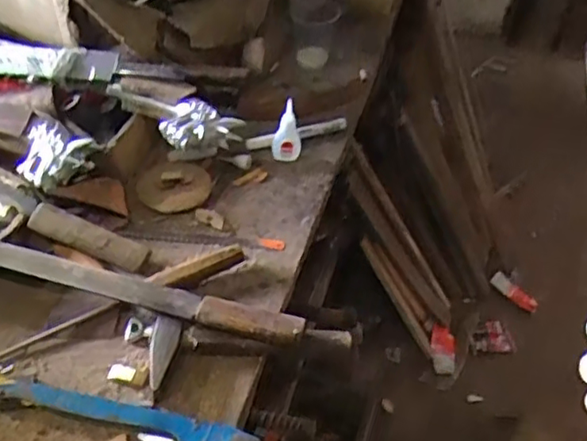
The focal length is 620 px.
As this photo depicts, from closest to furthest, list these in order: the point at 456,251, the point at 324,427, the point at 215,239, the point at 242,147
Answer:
1. the point at 215,239
2. the point at 242,147
3. the point at 324,427
4. the point at 456,251

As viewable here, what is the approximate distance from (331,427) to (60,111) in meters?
0.713

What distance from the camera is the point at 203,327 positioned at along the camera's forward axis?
58.9 cm

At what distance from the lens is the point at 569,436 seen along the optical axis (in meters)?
1.304

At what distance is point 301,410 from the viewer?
3.619 ft

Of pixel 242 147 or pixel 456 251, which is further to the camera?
pixel 456 251

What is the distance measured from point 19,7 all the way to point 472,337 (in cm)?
118.4

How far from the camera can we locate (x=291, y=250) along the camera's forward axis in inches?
27.46

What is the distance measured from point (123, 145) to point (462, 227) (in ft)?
3.410

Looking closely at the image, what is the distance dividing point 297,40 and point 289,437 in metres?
0.596

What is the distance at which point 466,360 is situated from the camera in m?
1.454

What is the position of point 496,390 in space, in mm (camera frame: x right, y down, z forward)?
(459, 386, 1400)

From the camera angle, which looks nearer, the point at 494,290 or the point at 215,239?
the point at 215,239

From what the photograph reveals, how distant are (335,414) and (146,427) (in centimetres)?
63.3

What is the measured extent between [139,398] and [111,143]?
305 millimetres

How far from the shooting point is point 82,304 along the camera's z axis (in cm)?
61.4

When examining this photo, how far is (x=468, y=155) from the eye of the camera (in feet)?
4.813

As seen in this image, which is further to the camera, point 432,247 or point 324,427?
point 432,247

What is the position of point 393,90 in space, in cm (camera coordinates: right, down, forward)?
(20.5, -26.5, 126.0)

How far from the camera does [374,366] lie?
1.379 metres

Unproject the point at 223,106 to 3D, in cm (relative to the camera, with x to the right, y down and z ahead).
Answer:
(-9.9, -16.0, 86.8)

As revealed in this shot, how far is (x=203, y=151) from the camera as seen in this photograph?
2.301 ft

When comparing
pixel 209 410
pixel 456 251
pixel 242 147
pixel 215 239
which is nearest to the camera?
pixel 209 410
